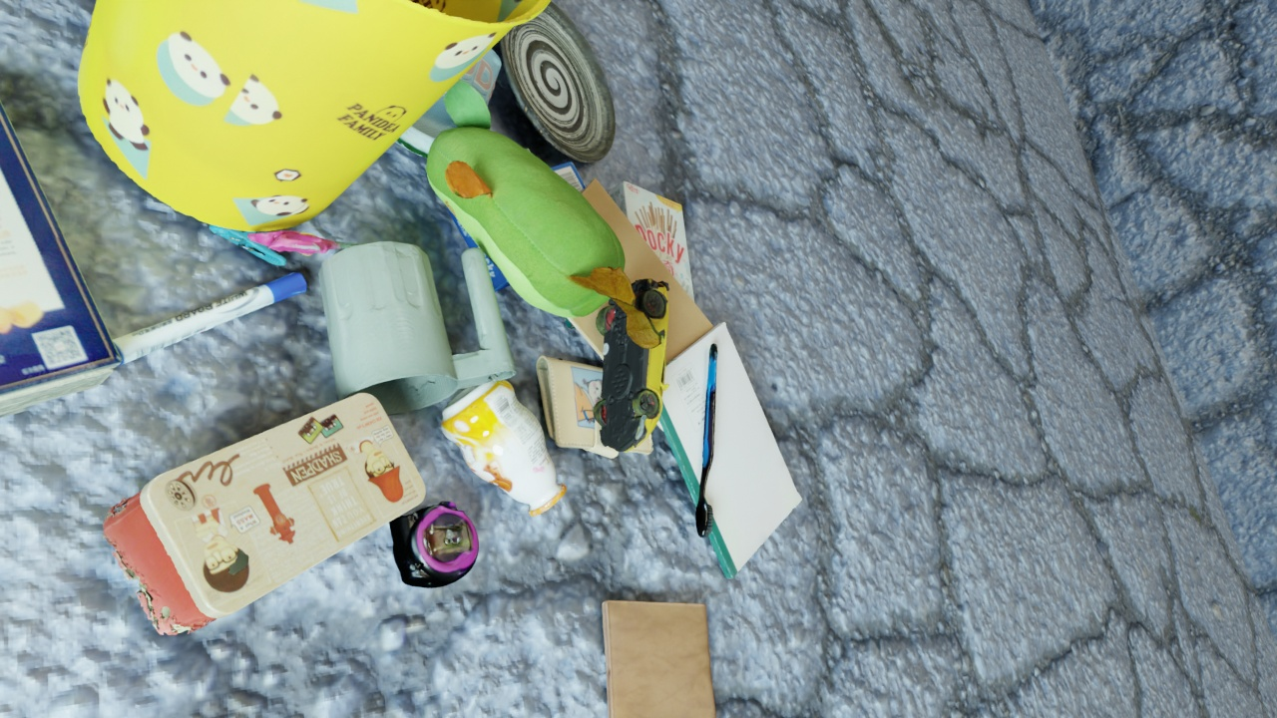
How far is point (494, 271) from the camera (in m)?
0.820
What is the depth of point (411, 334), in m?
0.613
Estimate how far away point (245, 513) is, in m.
0.521
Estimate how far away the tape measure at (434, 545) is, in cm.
64.1
